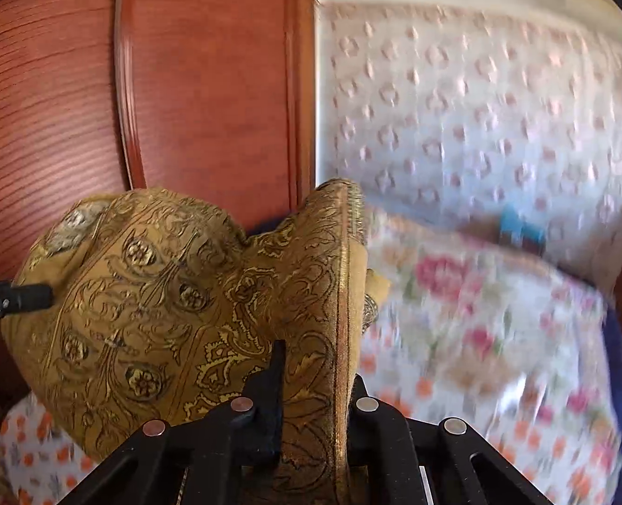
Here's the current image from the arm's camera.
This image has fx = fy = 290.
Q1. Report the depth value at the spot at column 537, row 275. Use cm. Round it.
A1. Close to 89 cm.

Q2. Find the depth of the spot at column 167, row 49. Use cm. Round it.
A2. I'd say 58 cm.

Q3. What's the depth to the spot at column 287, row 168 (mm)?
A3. About 1185 mm from the camera.

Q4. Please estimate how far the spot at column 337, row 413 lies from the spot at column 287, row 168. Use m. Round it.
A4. ~1.19 m

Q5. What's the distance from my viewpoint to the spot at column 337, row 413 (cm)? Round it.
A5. Roughly 7 cm.

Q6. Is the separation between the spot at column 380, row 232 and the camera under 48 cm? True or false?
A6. false

